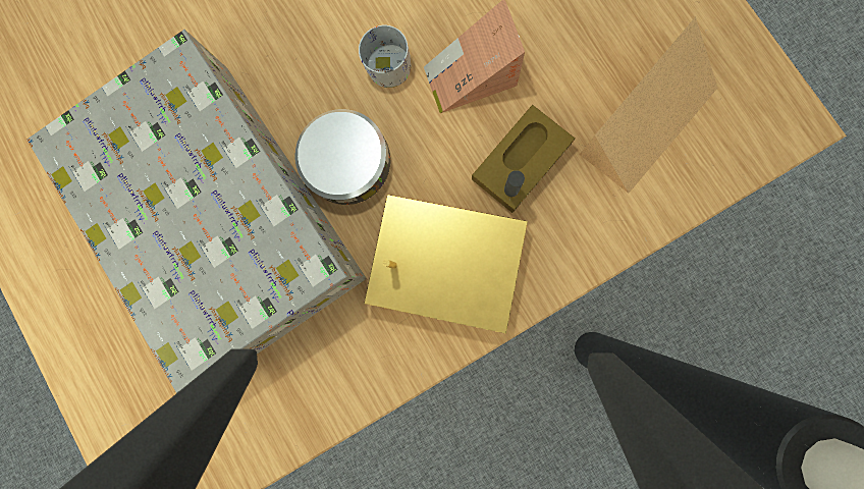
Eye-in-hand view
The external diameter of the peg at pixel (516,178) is 13mm.
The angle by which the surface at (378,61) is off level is 0 degrees.
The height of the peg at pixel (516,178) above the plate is 46mm.
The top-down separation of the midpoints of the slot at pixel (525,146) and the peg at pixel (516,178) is 42mm.
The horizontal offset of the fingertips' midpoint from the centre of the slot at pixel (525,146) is 163mm.
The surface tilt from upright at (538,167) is 90 degrees.
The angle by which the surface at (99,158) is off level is 0 degrees.
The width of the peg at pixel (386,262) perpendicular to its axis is 6mm.
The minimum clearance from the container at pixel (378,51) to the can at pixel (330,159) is 38mm.
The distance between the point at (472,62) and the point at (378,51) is 101mm.
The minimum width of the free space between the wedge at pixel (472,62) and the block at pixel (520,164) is 29mm.
